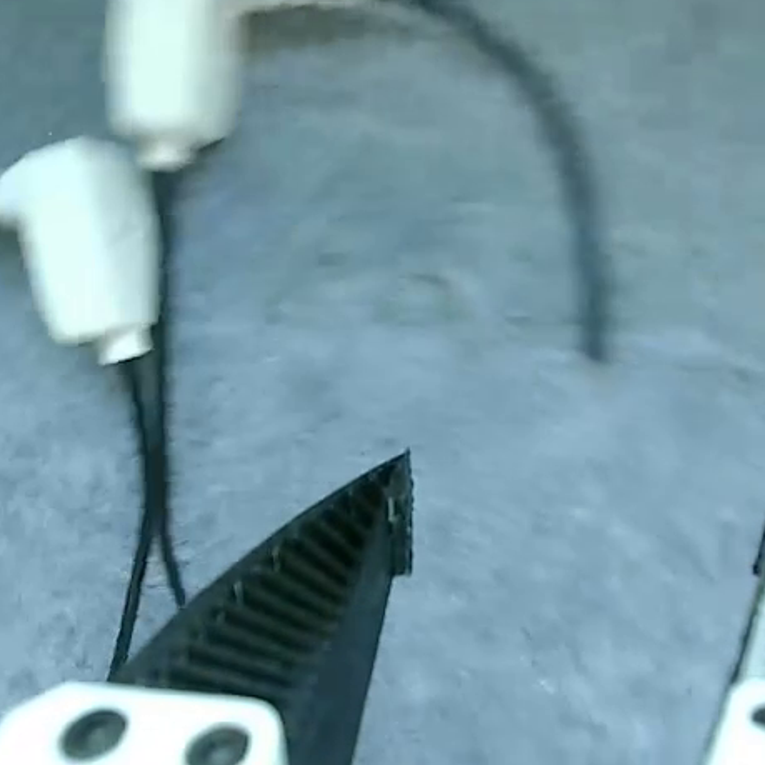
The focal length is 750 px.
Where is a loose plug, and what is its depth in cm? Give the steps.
Position in the image: (77, 249)
Opposite edges: (30, 280), (134, 163)
Span in pixels = sqrt((134 - 30)^2 + (280 - 163)^2) = 157 px
Physical span: about 4.0 cm
Depth = focal length * physical span / span in pixels = 750 * 4.0 / 157 = 19.1 cm
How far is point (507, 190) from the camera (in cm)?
19.4
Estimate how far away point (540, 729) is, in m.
0.218
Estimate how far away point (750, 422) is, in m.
0.193
